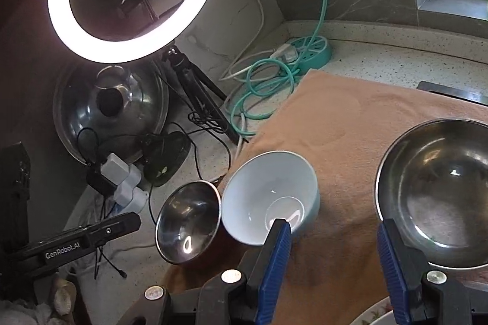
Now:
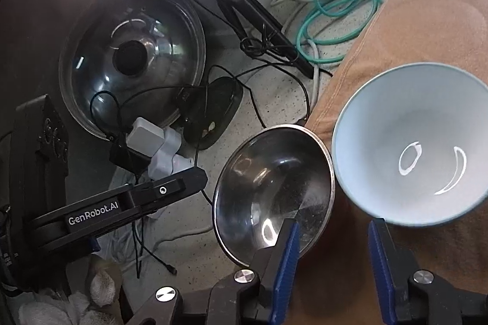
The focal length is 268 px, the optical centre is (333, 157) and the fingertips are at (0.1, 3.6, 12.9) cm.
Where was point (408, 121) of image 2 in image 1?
[274, 185]
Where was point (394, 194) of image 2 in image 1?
[259, 231]
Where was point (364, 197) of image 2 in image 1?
[235, 229]
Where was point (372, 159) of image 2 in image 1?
[248, 209]
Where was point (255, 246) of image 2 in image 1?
[178, 252]
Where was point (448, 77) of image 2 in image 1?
[297, 162]
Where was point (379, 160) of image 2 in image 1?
[253, 210]
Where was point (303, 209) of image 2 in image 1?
[209, 234]
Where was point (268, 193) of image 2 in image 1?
[191, 222]
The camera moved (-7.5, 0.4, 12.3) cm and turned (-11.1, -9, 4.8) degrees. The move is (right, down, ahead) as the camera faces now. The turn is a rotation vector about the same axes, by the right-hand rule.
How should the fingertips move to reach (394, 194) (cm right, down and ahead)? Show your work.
In image 1: (259, 231)
Lens distortion: too large to triangulate
Estimated depth ≈ 16.9 cm
Right of the camera ≈ 4.0 cm
Down from the camera ≈ 2.4 cm
Offset = (right, down, depth) − fingertips = (4.0, 2.4, 16.9) − (0.1, 3.6, 12.9) = (3.9, -1.2, 4.0) cm
If I closed now, would that point be between the fingertips? no
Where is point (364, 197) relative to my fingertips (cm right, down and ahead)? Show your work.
In image 1: (235, 229)
Lens distortion: too large to triangulate
Estimated depth ≈ 15.4 cm
Right of the camera = (x − centre x) × depth ÷ focal length = (364 − 333) × 15.4 ÷ 268 = 1.8 cm
Down from the camera = (y − centre y) × depth ÷ focal length = (197 − 157) × 15.4 ÷ 268 = 2.3 cm
Offset = (right, down, depth) − fingertips = (1.8, 2.3, 15.4) − (0.1, 3.6, 12.9) = (1.7, -1.3, 2.5) cm
If I closed now, would that point be between the fingertips? no
